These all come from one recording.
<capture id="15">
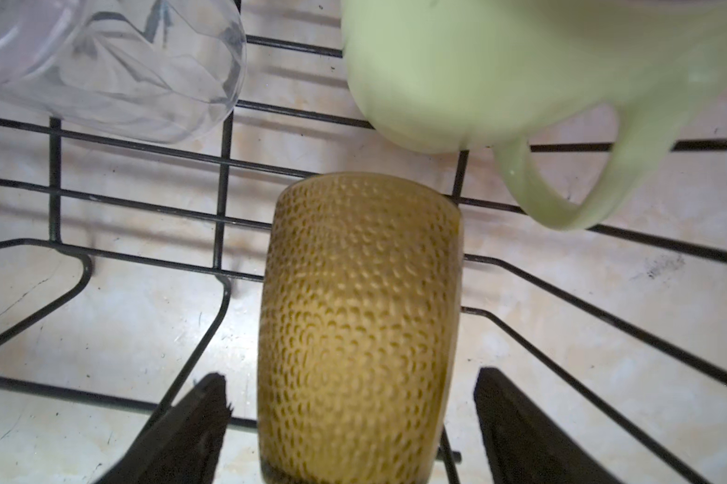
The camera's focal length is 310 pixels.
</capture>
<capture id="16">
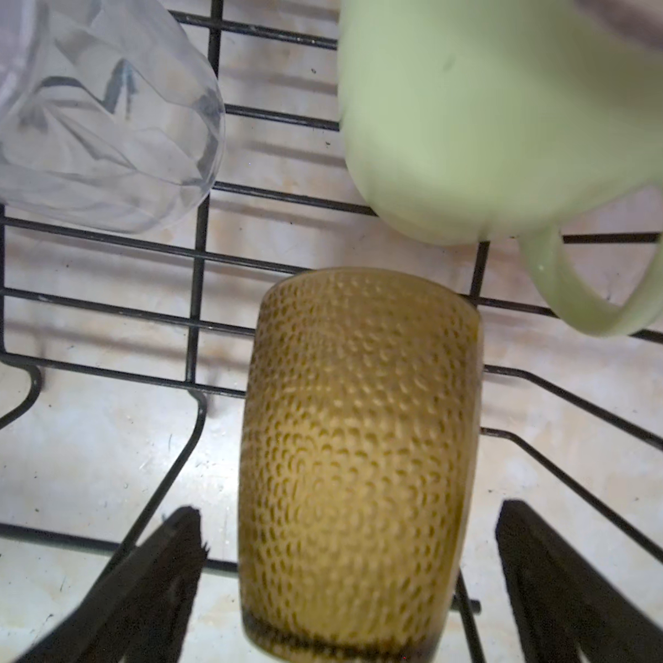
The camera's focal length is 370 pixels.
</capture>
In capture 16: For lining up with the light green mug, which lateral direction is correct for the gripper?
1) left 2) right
2)

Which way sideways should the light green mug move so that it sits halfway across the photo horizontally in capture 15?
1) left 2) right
1)

